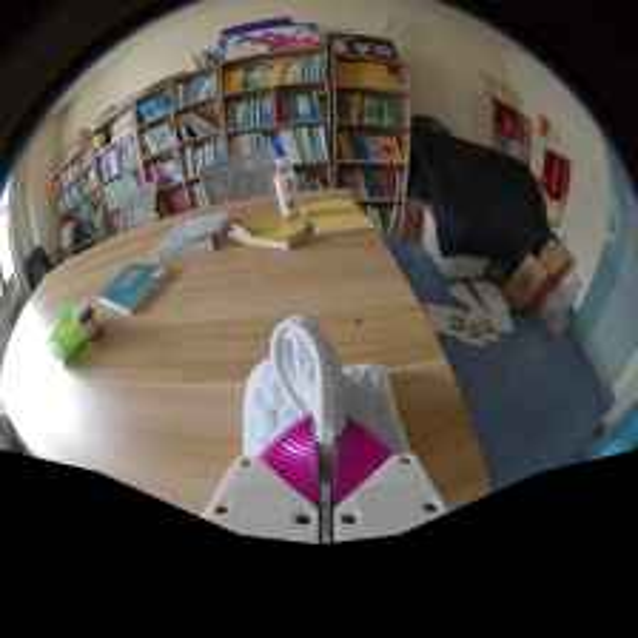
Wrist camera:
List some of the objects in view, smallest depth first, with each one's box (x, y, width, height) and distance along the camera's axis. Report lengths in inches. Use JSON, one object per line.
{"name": "teal book", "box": [100, 265, 71, 48], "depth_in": 21.4}
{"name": "white bottle", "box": [273, 157, 32, 62], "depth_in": 24.8}
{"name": "gray book", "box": [154, 214, 77, 48], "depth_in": 25.6}
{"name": "yellow book", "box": [228, 216, 82, 35], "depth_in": 26.2}
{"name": "yellow book", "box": [305, 199, 74, 37], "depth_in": 28.7}
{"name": "gray chair", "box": [199, 151, 77, 54], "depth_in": 53.1}
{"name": "black cloth", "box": [410, 117, 143, 148], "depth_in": 54.4}
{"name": "gray chair", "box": [117, 182, 40, 52], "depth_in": 63.0}
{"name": "wooden bookshelf", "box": [219, 48, 114, 140], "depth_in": 70.2}

